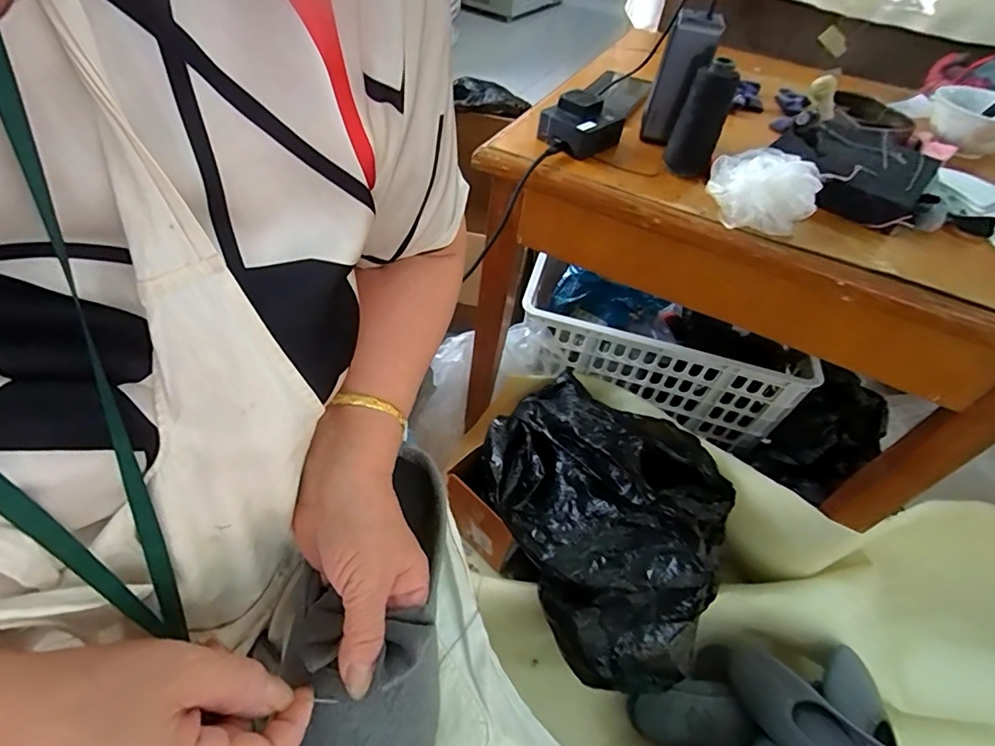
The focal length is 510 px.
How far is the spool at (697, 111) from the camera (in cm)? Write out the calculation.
Edges: (724, 57), (680, 177)
True span ≈ 13.3 cm
Span in the image = √((724 − 680)² + (177 − 57)²) = 128 px
Depth = focal length × true span ÷ span in the image = 510 × 13.3 ÷ 128 = 53.0 cm
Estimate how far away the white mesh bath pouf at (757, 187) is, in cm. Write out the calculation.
Edges: (705, 187), (823, 187)
True span ≈ 11.6 cm
Span in the image = 823 − 705 = 118 px
Depth = focal length × true span ÷ span in the image = 510 × 11.6 ÷ 118 = 50.1 cm
